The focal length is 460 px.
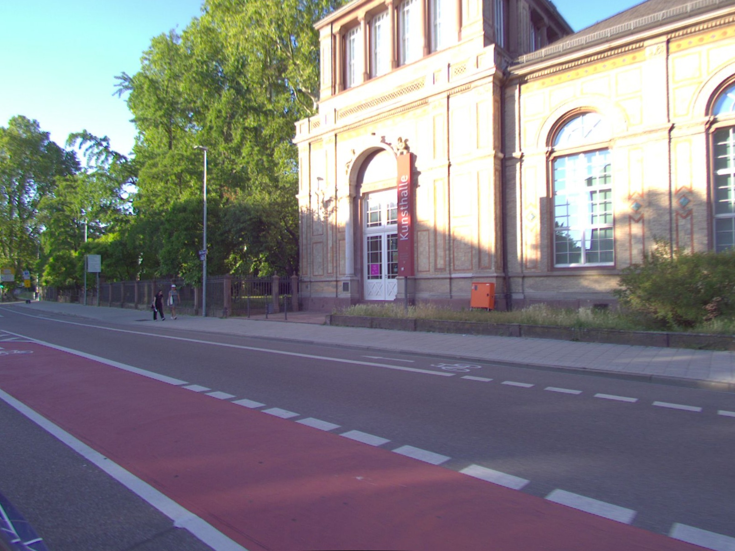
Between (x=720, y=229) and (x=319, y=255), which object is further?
(x=319, y=255)

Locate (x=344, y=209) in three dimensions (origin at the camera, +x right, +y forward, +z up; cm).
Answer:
(-118, 2380, 335)

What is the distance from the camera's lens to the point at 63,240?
203ft

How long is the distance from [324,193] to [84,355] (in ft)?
50.9

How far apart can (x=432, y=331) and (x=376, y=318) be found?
2.44 m

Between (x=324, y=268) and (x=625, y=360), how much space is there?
17571 millimetres

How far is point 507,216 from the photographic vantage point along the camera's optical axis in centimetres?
1860

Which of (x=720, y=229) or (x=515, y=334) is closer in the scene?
(x=515, y=334)

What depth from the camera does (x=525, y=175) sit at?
18.3 metres

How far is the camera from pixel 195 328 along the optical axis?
18836 millimetres

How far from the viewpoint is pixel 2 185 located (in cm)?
6738

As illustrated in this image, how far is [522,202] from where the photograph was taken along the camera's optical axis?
59.9ft

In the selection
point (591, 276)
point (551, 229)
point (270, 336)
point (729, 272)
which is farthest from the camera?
point (551, 229)

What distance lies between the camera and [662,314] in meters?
11.2

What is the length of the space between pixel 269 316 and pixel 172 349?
11.4 metres

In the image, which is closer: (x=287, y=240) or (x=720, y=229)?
(x=720, y=229)

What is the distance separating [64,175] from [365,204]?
243ft

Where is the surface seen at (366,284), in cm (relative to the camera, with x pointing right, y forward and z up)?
(-6, 2313, -44)

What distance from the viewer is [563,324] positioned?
472 inches

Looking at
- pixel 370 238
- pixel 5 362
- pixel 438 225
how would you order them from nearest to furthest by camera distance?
pixel 5 362 < pixel 438 225 < pixel 370 238

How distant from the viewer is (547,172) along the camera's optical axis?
1784cm

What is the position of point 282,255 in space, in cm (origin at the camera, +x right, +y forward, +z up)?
(-482, 2586, 111)

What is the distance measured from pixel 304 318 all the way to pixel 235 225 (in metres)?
6.38
